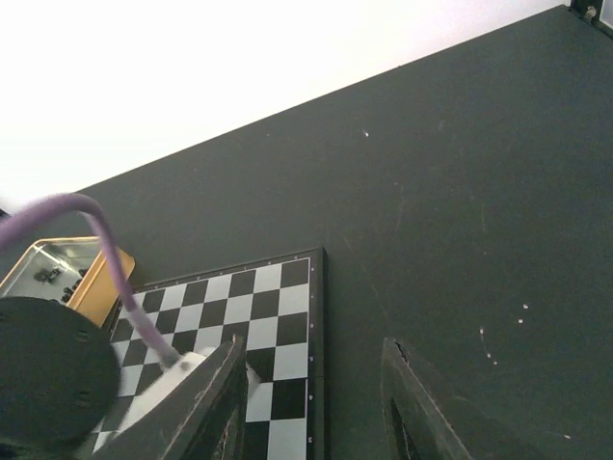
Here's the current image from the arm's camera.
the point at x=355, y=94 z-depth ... 0.603 m
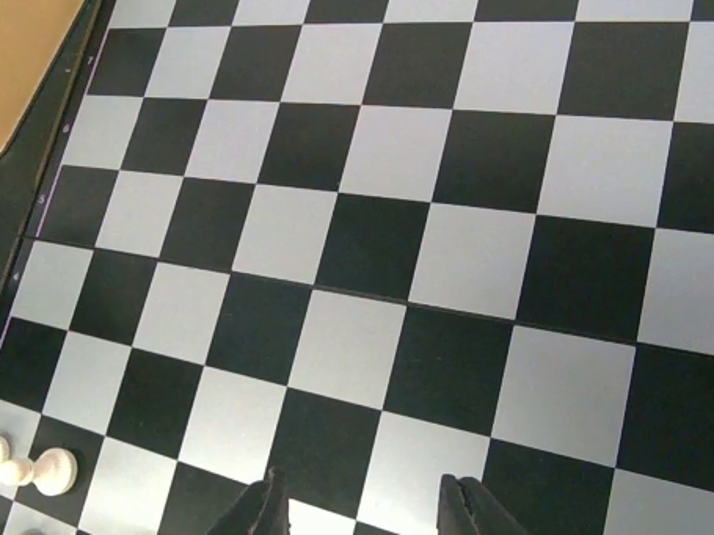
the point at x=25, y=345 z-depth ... 0.229 m
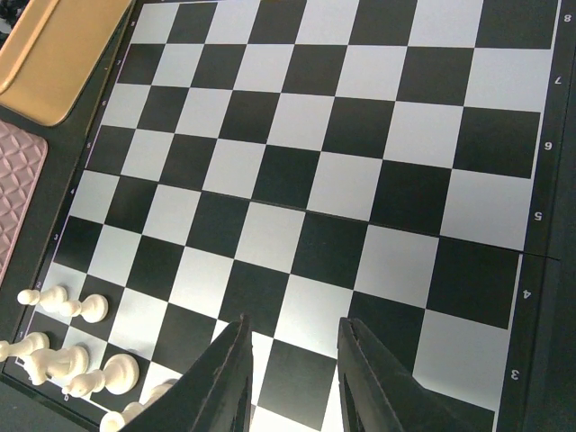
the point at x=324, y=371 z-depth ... 0.157 m
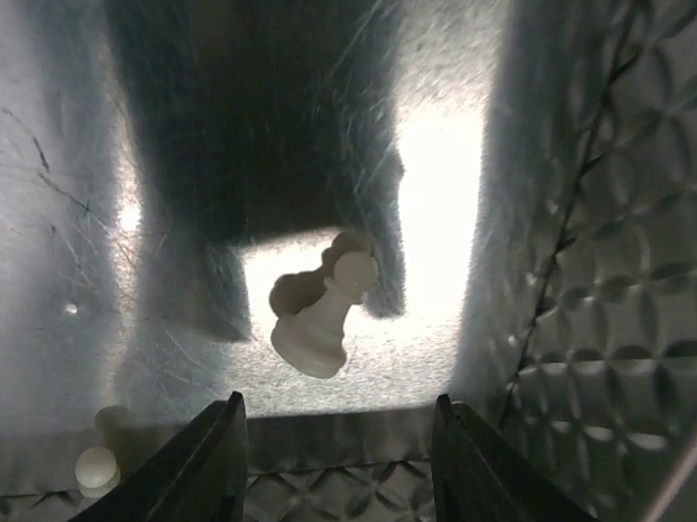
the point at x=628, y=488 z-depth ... 0.090 m
